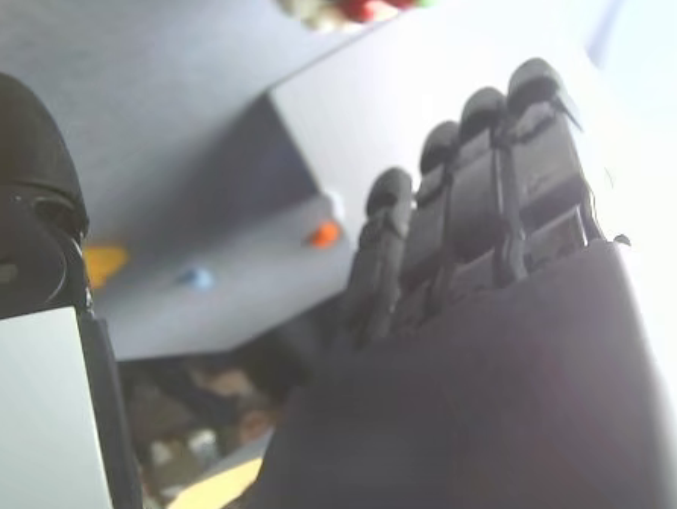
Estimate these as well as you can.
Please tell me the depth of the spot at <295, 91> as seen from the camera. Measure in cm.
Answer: 25.8 centimetres
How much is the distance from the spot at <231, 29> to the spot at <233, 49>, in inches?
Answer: 0.5 inches
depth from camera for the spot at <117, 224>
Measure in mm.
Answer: 329 millimetres
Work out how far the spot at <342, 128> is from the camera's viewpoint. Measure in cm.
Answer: 24.9 centimetres
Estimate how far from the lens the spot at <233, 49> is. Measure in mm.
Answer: 227 millimetres
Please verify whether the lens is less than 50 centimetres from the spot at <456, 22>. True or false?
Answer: true
